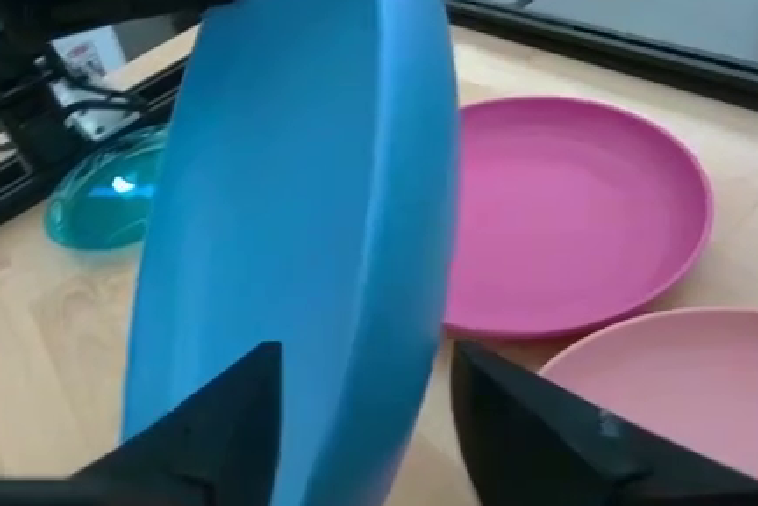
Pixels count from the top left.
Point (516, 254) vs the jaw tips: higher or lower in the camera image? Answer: higher
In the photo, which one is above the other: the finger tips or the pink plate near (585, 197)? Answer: the pink plate near (585, 197)
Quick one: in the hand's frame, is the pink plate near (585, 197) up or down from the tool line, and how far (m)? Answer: 0.024 m down
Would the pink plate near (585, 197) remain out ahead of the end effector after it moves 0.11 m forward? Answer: yes
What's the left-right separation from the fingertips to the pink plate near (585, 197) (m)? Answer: 0.150 m to the right
